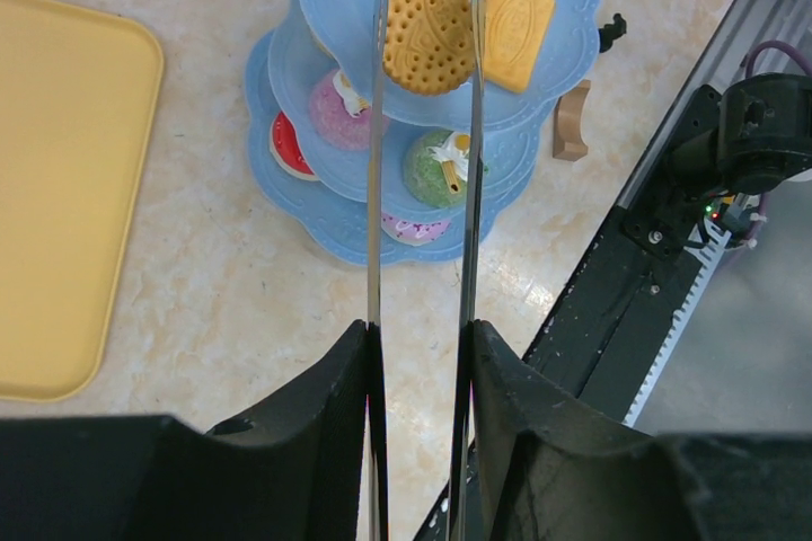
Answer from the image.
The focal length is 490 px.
Hey, is the hand aimed at the green cake at pixel 438,169 to within about 5 cm?
(1) Yes
(2) No
Answer: (2)
Camera distance of the flat yellow tray at pixel 26,192?
(1) 37.4 cm
(2) 17.6 cm
(3) 79.7 cm
Answer: (1)
In the direction the gripper is pointing, how far off is the pink cupcake at pixel 336,113?
(1) 42.1 cm
(2) 20.1 cm
Answer: (2)
Tell me the distance from the viewpoint to the round orange biscuit at pixel 426,45.
(1) 40.9 cm
(2) 10.9 cm
(3) 21.1 cm
(4) 79.3 cm
Answer: (3)
Left of the end effector or right of it, where's the pink cupcake at pixel 336,113?
(1) left
(2) right
Answer: (1)
left or right of the gripper, the rectangular biscuit at pixel 517,40?
(1) left
(2) right
Answer: (2)
